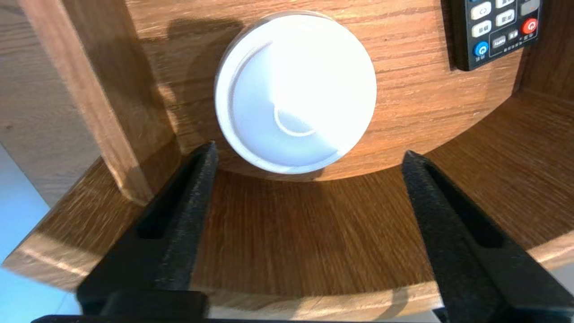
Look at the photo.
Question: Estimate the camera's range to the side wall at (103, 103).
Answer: 12.4 cm

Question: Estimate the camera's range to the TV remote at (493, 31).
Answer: 17.7 cm

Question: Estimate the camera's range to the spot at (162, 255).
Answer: 7.1 cm

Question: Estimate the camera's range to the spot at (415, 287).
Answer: 14.9 cm

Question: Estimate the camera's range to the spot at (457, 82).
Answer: 20.8 cm

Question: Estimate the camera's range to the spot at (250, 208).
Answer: 19.0 cm

